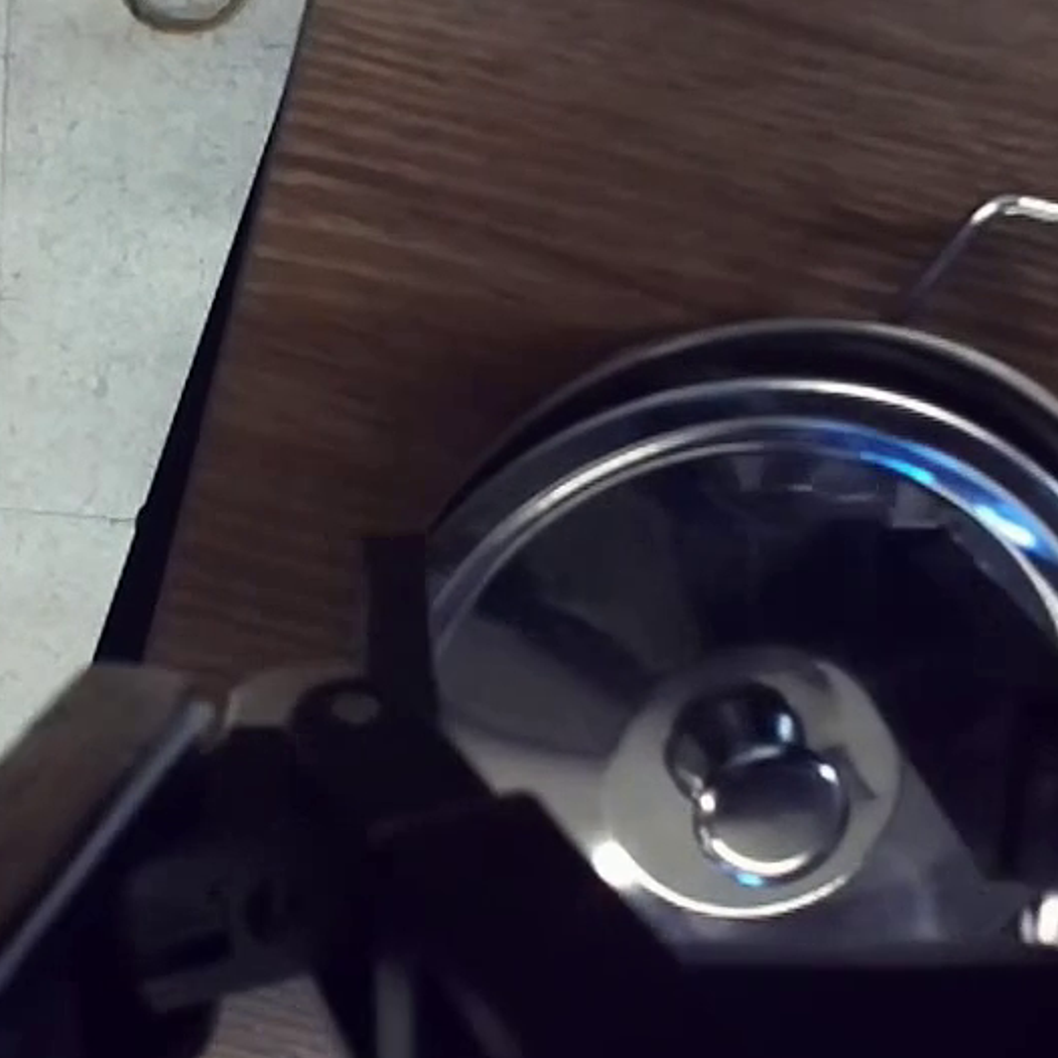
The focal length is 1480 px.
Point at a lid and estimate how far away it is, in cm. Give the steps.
Location: (760, 547)
Endpoints: (780, 922), (796, 380)
Size in pixels = sqrt((796 - 780)**2 + (922 - 380)**2) = 542 px
True size ~ 6.0 cm
Depth = focal length * true size / size in pixels = 1480 * 6.0 / 542 = 16.4 cm
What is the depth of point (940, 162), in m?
0.187
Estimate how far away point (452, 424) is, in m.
0.196
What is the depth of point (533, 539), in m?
0.167
